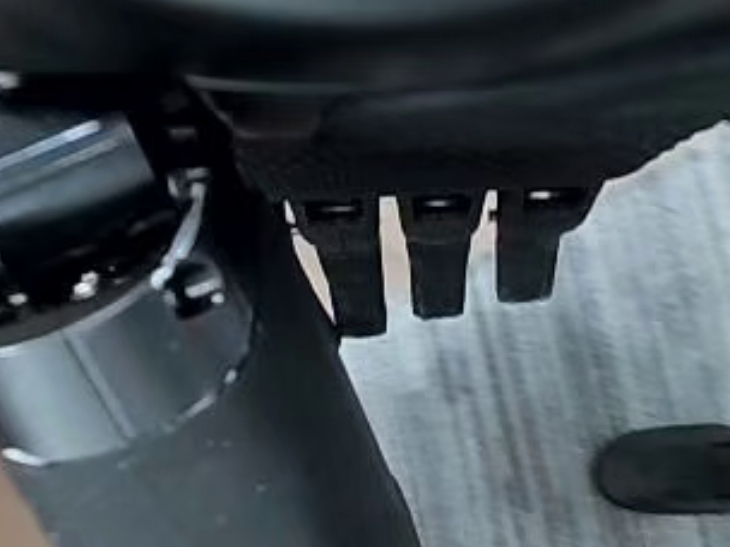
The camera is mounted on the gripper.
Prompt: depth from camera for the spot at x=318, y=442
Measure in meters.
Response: Somewhere near 0.076m.

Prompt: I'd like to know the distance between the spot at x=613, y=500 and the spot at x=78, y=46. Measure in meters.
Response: Somewhere around 0.598m.

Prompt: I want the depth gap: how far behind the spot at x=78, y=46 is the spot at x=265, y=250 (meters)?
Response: That's about 0.020m.

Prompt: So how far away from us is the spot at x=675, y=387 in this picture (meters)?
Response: 0.588m from the camera.

